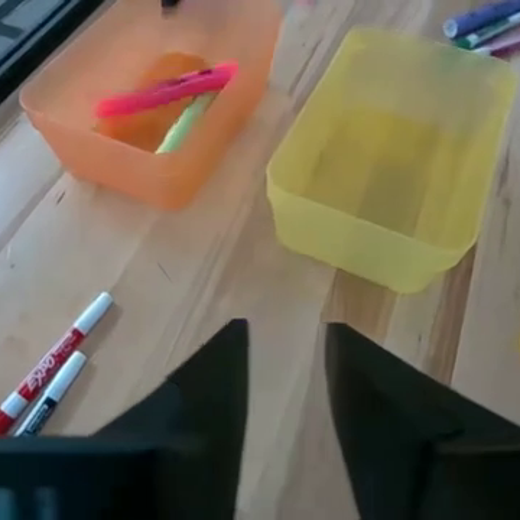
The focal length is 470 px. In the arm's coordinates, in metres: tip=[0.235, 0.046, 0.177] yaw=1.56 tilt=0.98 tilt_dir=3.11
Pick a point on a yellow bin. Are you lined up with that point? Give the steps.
Yellow bin: pixel (383, 165)
Where the gripper would land if lowered straight down: (265, 493)
Error right in the picture: about 0.096 m
Error up in the picture: about 0.234 m
Picture right, in the arm's axes = (cos(yaw), sin(yaw)) = (cos(1.56), sin(1.56)) = (0.011, 1.000)
Picture up, in the arm's axes = (-sin(yaw), cos(yaw)) = (-1.000, 0.011)
Move = error right * picture right + error up * picture up = 0.096 * (0.011, 1.000) + 0.234 * (-1.000, 0.011) = (-0.233, 0.099) m
Target = tip + move = (0.235, 0.046) + (-0.233, 0.099) = (0.002, 0.145) m
Distance to move = sqrt((-0.233)^2 + 0.099^2) = 0.253 m
Lined up (within 0.02 m)? 0.253 >= 0.02, so no
